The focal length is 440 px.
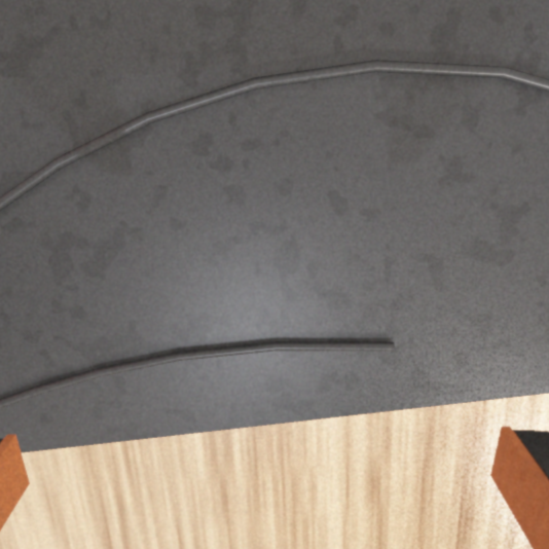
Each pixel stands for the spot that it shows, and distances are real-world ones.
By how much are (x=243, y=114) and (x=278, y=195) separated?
0.031 meters

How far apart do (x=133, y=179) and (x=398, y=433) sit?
6.06 inches

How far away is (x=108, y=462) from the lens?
0.197 meters

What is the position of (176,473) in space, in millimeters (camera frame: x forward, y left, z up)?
(200, 44, -89)

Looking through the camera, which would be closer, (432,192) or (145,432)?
(432,192)

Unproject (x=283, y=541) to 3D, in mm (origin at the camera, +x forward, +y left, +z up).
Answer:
(214, -4, -128)

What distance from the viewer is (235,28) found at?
0.146 meters

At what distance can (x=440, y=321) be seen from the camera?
182 millimetres

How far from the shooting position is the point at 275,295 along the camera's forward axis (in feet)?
0.576

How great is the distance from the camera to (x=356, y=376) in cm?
18.8

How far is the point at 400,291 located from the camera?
177 mm

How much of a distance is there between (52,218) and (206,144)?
0.206 ft

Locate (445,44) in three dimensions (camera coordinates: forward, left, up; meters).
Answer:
(0.150, -0.058, 0.078)

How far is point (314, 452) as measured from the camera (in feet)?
0.655

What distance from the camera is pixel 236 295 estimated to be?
175mm

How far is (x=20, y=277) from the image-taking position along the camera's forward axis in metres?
0.169

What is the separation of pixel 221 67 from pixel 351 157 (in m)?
0.055

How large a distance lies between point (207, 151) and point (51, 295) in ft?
0.269

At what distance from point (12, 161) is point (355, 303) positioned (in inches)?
5.38
